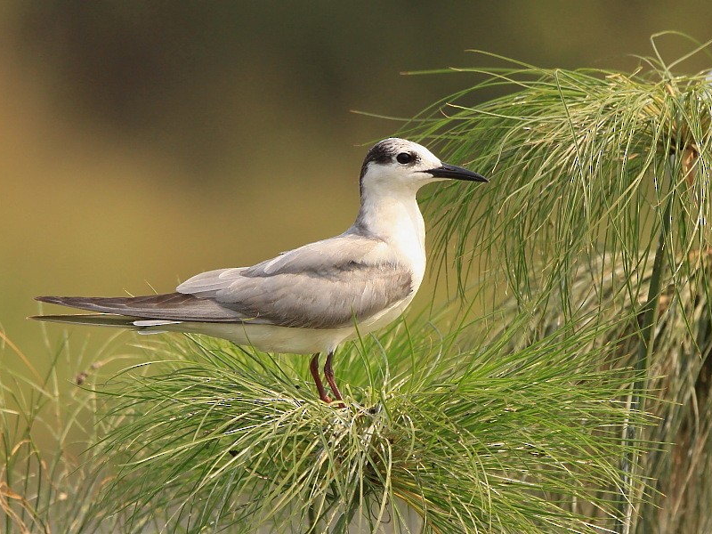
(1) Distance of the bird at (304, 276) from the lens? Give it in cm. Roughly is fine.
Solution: Roughly 84 cm
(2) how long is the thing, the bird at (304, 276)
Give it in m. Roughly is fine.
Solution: Roughly 0.24 m
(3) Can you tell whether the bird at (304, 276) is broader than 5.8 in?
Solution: No
